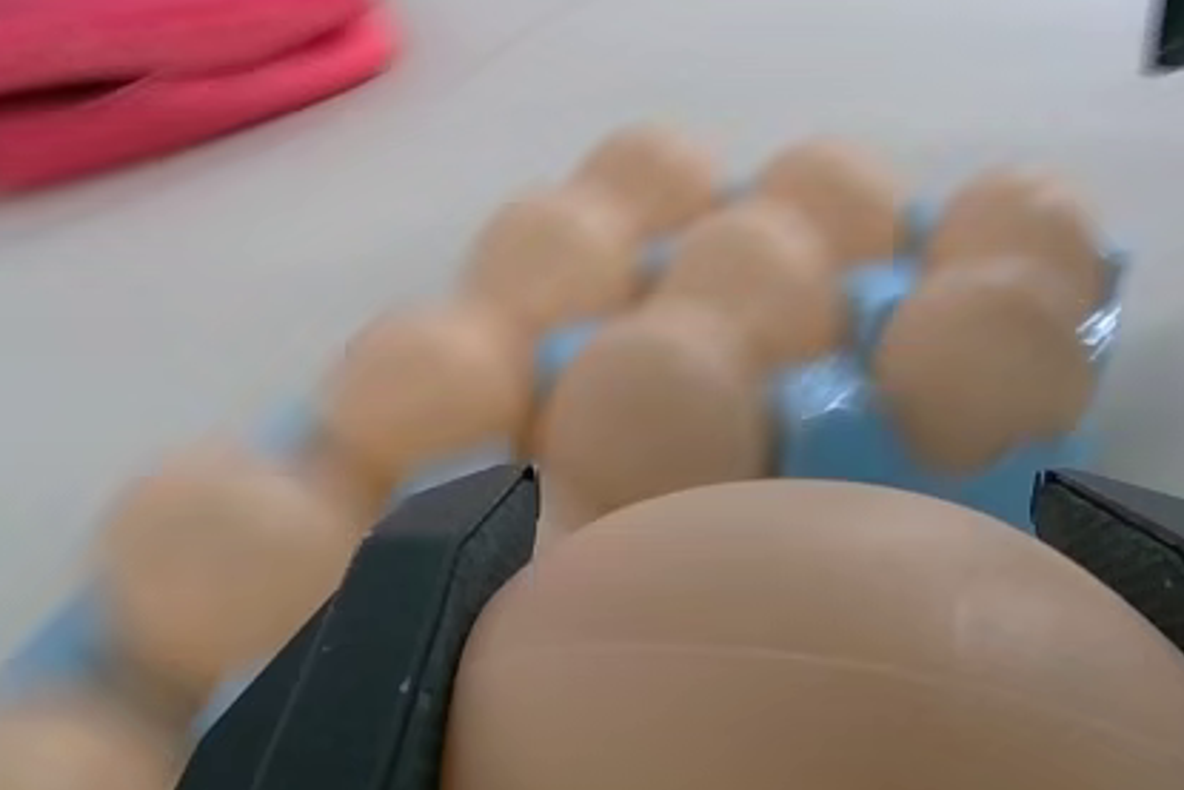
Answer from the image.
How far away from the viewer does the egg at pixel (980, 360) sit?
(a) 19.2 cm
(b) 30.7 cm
a
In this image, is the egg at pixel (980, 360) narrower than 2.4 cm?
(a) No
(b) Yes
a
